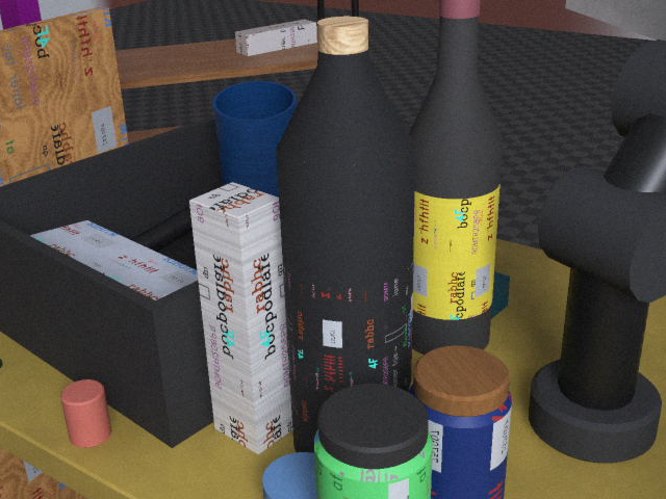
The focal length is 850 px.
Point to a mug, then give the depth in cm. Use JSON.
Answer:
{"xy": [252, 137], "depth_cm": 83.3}

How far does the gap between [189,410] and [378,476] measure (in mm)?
216

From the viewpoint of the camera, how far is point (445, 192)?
0.663 meters

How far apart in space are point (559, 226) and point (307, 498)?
245 mm

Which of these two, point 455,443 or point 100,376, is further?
point 100,376

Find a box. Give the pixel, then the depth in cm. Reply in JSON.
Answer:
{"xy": [244, 313], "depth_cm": 57.2}

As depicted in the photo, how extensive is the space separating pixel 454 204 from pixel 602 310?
5.78 inches

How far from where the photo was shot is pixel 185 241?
0.945 meters

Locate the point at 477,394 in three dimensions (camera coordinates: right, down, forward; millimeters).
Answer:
(85, 86, 504)

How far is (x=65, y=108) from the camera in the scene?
114.3cm

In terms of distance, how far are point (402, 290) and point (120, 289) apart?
0.680 ft

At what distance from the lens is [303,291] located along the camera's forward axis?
1.789 feet

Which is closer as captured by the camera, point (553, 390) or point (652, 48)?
point (652, 48)

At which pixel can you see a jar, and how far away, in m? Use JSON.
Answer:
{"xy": [465, 420], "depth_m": 0.509}

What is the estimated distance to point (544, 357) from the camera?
2.401ft

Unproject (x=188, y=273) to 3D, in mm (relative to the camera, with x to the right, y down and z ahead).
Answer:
(-124, 21, 729)

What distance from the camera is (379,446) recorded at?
18.22 inches

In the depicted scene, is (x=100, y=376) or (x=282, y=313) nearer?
(x=282, y=313)

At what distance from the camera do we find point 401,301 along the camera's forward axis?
554 mm

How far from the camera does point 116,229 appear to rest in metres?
0.899
